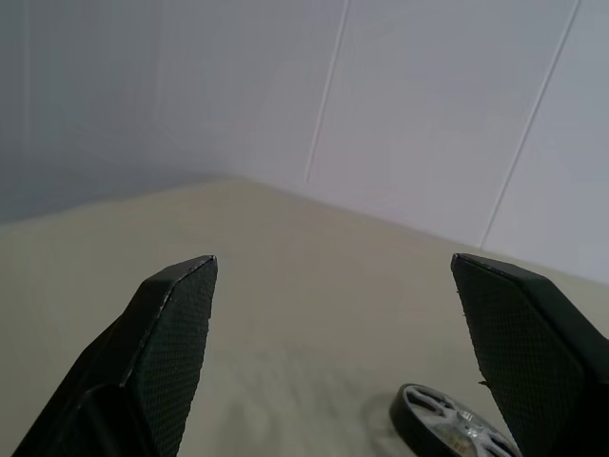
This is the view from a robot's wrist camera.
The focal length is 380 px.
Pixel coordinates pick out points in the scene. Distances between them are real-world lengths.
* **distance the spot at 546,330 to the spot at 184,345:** 7.0 centimeters.
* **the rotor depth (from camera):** 19.9 centimeters.
